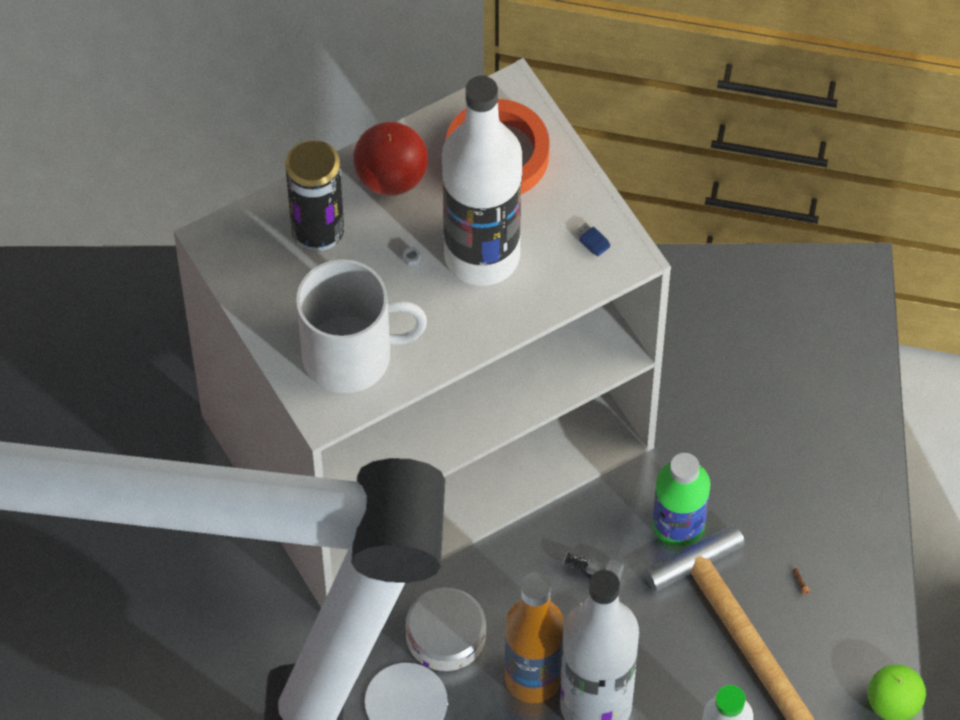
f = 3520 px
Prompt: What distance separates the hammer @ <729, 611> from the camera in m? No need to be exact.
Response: 3.7 m

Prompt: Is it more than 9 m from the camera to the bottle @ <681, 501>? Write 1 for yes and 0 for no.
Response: 0

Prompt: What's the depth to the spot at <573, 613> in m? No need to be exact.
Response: 3.5 m

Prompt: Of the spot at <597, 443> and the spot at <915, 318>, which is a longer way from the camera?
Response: the spot at <915, 318>

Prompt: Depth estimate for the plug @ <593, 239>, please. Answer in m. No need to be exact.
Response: 3.5 m

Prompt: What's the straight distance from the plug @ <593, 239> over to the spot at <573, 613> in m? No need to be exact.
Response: 0.4 m

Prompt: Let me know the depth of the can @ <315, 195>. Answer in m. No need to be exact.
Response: 3.4 m

